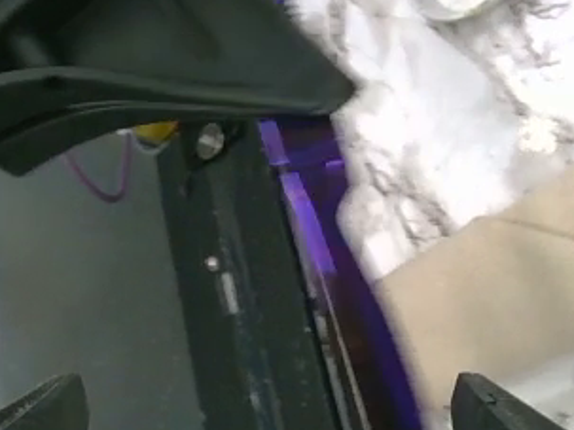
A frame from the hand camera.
farthest of the spot at (93, 379) and the spot at (190, 67) = the spot at (93, 379)
the spot at (436, 33) depth estimate = 47.8 centimeters
the spot at (410, 80) minus the spot at (521, 334) depth = 12.1 centimeters
measured depth of the spot at (374, 197) = 48.6 centimeters
the spot at (425, 103) depth from viewpoint = 47.2 centimeters
measured distance the spot at (190, 67) to the spot at (425, 103) = 28.3 centimeters
